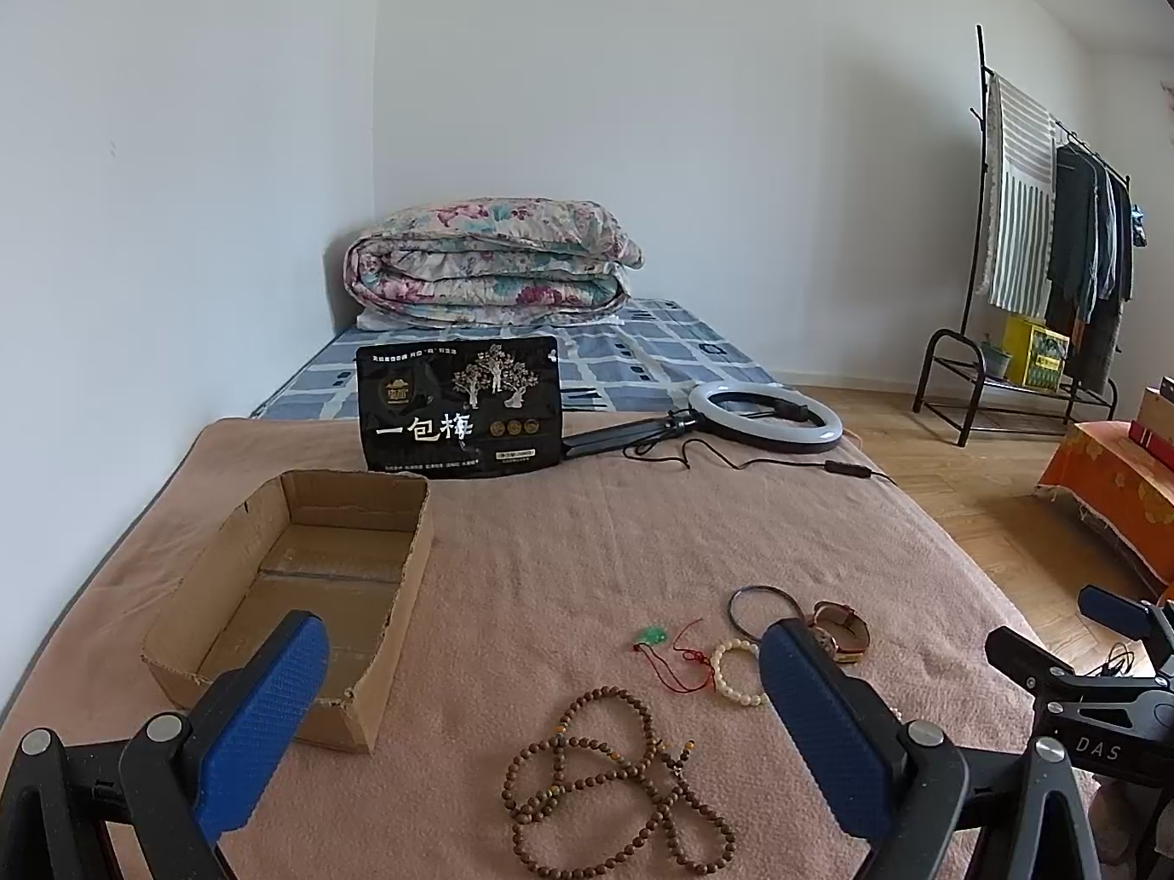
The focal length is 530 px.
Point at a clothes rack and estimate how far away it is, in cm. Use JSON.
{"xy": [969, 368], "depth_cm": 153.2}
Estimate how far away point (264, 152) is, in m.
0.755
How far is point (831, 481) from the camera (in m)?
0.607
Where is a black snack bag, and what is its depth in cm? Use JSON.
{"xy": [453, 406], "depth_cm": 59.3}
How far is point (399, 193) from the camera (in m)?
1.535
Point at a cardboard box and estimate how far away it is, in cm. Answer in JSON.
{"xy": [335, 544], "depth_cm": 47.1}
